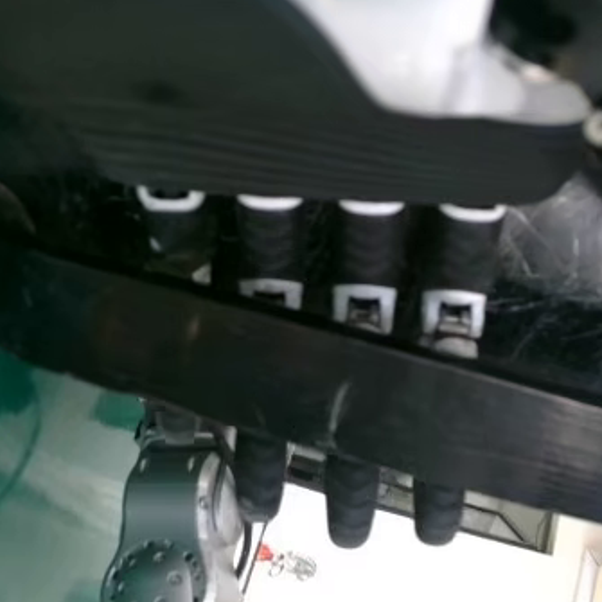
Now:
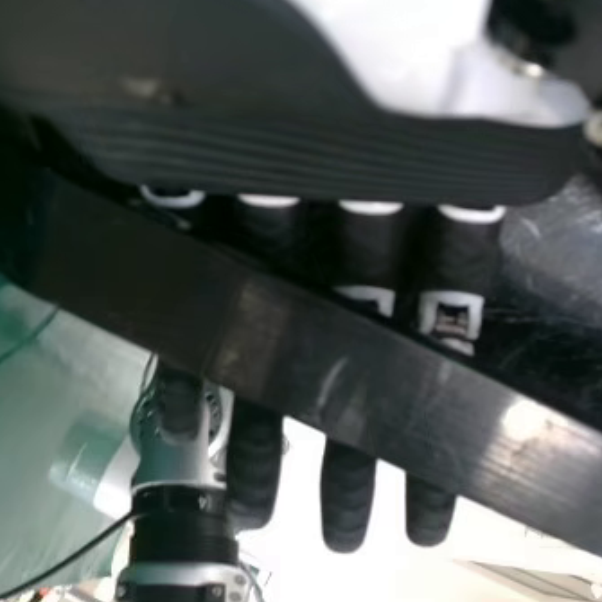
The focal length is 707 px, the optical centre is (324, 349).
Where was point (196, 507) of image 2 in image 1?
out of view
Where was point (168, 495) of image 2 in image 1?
out of view
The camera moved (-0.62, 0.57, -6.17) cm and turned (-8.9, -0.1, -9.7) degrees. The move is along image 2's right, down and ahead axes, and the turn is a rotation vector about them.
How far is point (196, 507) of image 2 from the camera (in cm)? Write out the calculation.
Match in image 1: out of view, so can't triangulate
Estimated depth: about 32.9 cm
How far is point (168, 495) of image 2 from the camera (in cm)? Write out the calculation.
Match in image 1: out of view, so can't triangulate
Estimated depth: about 33.1 cm
